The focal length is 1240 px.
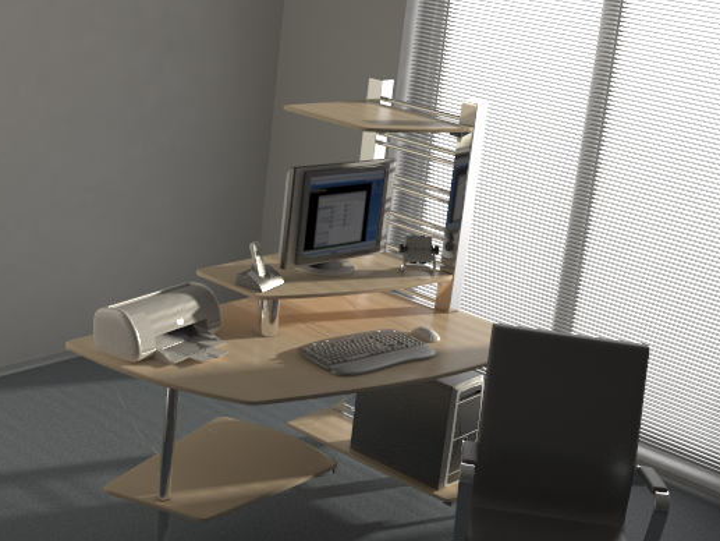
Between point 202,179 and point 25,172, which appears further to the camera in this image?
point 202,179

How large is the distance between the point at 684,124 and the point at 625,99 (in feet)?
0.89

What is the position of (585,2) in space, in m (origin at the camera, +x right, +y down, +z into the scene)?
(1.00, -1.19, 5.38)

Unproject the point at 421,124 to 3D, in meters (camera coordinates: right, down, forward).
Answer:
(0.23, -0.54, 4.54)

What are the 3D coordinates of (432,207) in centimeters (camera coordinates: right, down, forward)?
(35, -31, 598)

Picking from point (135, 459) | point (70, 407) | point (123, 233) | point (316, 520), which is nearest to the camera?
point (316, 520)

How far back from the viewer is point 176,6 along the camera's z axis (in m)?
5.80

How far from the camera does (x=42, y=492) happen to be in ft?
15.3

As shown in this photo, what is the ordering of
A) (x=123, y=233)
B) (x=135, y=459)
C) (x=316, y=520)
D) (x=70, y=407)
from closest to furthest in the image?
(x=316, y=520), (x=135, y=459), (x=70, y=407), (x=123, y=233)

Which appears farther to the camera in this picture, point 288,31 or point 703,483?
point 288,31

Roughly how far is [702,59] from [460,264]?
1.38 meters

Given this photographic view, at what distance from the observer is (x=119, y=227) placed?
593 centimetres

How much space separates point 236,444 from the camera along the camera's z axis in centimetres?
458

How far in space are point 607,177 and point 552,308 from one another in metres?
0.68

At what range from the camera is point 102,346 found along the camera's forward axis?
160 inches

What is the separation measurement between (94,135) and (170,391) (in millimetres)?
2022

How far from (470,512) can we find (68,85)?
2.79 metres

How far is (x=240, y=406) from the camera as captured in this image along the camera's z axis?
5588mm

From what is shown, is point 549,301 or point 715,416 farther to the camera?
point 549,301

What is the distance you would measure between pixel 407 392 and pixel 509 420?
1006 mm

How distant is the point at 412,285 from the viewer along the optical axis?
4.63 metres

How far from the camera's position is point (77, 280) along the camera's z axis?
583 cm

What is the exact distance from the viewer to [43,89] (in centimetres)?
539
